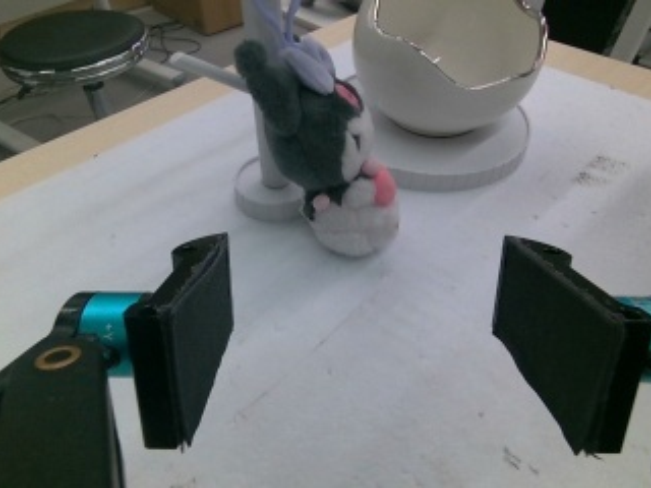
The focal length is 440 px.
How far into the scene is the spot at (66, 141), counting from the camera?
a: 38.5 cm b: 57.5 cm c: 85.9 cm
a: 38.5 cm
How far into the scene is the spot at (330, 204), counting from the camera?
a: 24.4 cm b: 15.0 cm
a: 24.4 cm
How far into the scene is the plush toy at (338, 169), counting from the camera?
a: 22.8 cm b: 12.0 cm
a: 22.8 cm
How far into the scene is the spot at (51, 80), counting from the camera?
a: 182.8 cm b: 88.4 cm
b: 88.4 cm
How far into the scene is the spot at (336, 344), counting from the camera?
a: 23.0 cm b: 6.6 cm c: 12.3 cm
a: 23.0 cm
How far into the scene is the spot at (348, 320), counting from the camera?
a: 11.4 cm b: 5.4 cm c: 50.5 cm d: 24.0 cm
d: 24.0 cm
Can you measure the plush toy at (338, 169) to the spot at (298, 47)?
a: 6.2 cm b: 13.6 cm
a: 6.2 cm
